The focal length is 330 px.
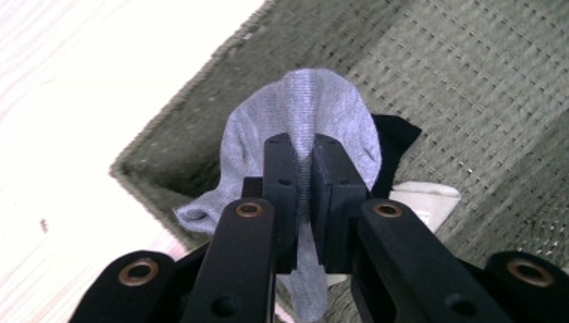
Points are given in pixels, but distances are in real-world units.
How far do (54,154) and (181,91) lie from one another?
0.700ft

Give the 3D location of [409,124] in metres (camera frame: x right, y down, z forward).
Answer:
(0.106, -0.031, 0.277)

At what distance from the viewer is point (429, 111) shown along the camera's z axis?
0.30 meters

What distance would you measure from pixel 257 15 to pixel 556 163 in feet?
0.94

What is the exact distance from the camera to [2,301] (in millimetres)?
310

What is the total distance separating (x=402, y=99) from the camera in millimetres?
301

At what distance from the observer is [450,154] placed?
294 mm

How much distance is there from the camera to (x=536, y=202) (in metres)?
0.28

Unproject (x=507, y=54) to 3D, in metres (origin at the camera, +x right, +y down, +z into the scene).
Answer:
(0.204, -0.098, 0.299)

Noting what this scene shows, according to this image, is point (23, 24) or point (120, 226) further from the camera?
point (23, 24)

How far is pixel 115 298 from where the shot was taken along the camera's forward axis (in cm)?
5.4

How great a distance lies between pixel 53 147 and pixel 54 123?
2.5 cm

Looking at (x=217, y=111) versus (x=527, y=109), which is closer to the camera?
(x=217, y=111)

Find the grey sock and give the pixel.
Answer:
(312, 112)

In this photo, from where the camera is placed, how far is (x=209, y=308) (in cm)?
5.0

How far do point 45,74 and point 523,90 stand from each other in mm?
466

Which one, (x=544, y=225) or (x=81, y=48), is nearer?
(x=544, y=225)

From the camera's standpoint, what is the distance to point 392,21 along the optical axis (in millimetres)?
310
